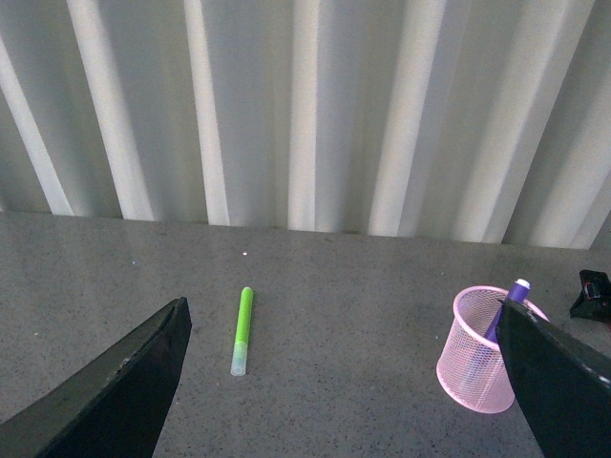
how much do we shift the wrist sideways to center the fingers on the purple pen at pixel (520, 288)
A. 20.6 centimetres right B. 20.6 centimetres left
A.
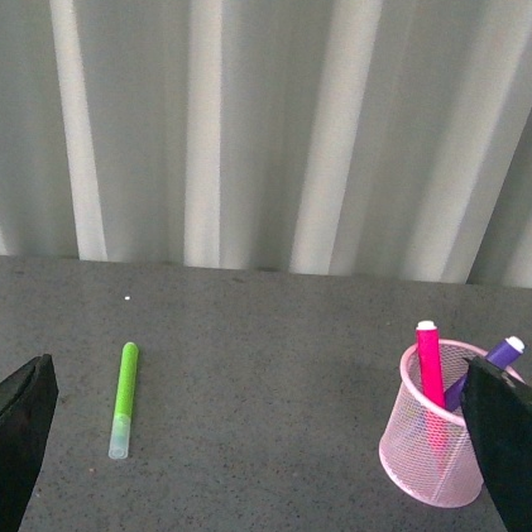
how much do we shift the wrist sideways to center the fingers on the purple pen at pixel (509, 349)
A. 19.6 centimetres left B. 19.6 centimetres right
B.
